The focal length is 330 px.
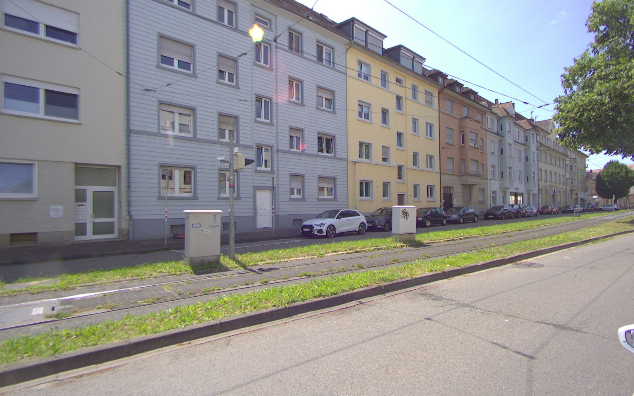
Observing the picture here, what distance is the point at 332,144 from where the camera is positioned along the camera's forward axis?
77.7 feet

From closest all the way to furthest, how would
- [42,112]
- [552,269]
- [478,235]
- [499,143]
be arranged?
[552,269] → [42,112] → [478,235] → [499,143]

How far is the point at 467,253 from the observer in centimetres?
921

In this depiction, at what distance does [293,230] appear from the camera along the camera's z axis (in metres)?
19.1

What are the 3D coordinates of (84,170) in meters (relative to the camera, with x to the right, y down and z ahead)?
(-10.20, -1.27, 14.10)

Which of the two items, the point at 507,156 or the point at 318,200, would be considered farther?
the point at 507,156

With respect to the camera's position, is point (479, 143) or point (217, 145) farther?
point (479, 143)

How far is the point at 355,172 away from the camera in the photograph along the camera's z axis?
25.3 m

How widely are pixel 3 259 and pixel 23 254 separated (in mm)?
694

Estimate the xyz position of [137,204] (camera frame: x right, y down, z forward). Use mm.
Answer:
(-8278, 171, 14818)

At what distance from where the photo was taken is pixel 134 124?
48.5 ft

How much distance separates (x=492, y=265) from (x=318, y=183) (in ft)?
50.7

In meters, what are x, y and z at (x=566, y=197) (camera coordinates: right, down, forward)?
(58.47, -0.71, 76.99)

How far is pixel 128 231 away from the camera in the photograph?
1443 cm

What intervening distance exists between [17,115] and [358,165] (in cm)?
1955

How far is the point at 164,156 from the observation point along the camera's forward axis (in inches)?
617

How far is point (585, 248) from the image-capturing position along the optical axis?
10816 millimetres

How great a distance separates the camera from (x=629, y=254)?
375 inches

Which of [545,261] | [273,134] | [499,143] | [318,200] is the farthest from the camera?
[499,143]

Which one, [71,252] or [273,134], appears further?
[273,134]

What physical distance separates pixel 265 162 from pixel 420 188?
16906 millimetres

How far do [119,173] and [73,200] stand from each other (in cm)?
206

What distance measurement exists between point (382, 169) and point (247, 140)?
13.0 meters
